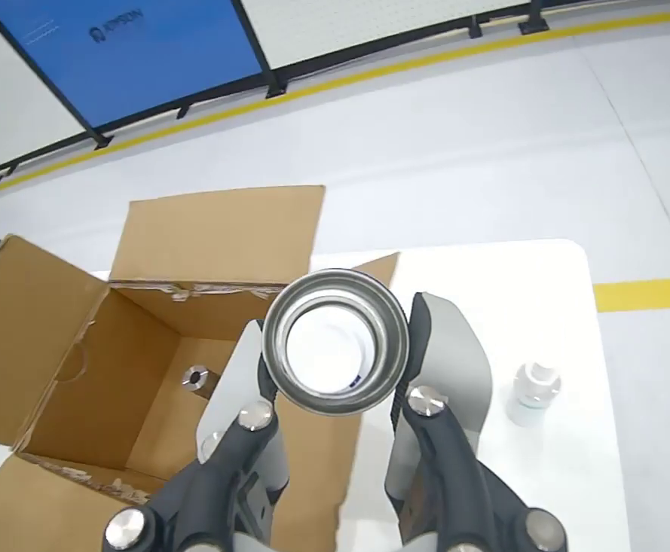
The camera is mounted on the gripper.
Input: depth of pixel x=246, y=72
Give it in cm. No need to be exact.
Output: The camera is 232cm from pixel x=246, y=72.
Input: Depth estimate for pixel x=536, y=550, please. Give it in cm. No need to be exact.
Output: The camera is 6cm from pixel x=536, y=550.
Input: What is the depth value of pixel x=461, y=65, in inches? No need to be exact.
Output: Its depth is about 78in.
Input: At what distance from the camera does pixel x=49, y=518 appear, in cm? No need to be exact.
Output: Depth: 31cm.
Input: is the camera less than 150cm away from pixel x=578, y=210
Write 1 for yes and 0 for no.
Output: 1
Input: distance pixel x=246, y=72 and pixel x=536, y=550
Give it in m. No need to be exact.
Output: Close to 2.65m.
